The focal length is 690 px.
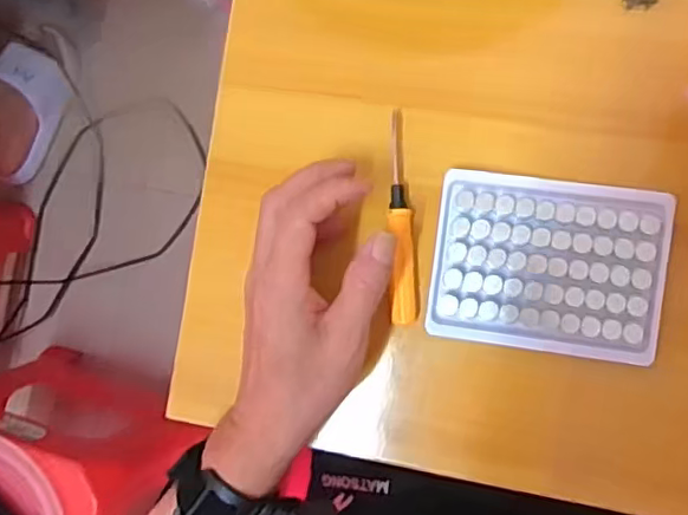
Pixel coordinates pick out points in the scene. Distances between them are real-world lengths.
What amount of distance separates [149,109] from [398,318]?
2.178 ft

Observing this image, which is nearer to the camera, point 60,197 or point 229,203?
point 229,203

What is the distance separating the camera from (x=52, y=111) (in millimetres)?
953

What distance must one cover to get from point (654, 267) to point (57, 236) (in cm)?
80.0

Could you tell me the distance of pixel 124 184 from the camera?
95.6cm

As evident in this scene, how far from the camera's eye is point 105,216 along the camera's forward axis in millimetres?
953

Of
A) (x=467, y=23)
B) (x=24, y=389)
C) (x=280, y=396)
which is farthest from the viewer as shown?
(x=24, y=389)

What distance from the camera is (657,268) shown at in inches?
14.81

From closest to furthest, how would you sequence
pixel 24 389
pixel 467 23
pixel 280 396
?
pixel 280 396 < pixel 467 23 < pixel 24 389

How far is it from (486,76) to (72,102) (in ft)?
2.32

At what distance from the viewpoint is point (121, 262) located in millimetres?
956

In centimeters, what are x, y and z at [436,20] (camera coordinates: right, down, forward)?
(5.8, -14.7, 42.8)

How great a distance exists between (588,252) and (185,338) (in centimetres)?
25.0

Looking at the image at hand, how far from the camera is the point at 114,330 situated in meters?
0.95

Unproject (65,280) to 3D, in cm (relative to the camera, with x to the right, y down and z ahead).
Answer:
(-37.0, 3.1, 94.0)

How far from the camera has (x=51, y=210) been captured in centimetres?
95.2

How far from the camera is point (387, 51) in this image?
0.44m

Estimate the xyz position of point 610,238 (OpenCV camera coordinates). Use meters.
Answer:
(0.150, -0.011, 0.381)

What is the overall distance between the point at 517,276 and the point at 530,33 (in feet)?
0.50

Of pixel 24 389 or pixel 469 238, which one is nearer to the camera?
pixel 469 238

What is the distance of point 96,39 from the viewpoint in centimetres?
95.1

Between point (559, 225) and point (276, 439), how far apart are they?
0.20 metres

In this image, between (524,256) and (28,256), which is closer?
(524,256)
